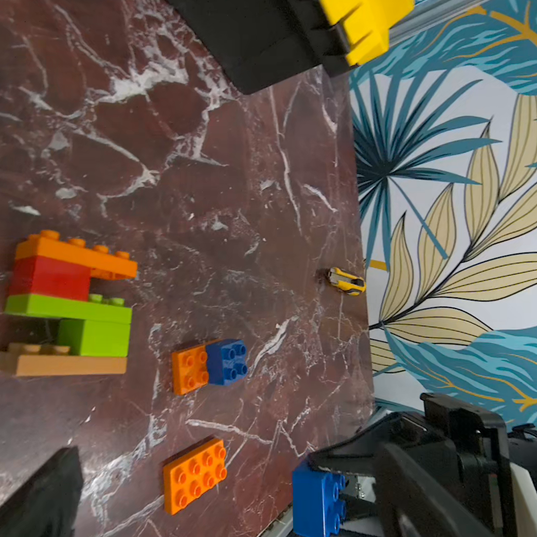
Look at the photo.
Suppose wrapping paper unrolled sideways across the frame reached the orange oblong brick at pixel 109,267 first and the small blue lego brick at pixel 318,504 second. Which edge, left or right, did it start at?
[A] right [B] left
[B]
If you push the small blue lego brick at pixel 318,504 sideways from its left side, as seen from the camera, does it move toward the gripper or away from the gripper?
[A] away from the gripper [B] toward the gripper
[A]
To blur out the orange oblong brick at pixel 109,267 for privacy, which half of the image can stay sharp, left or right?
[A] left [B] right
[B]
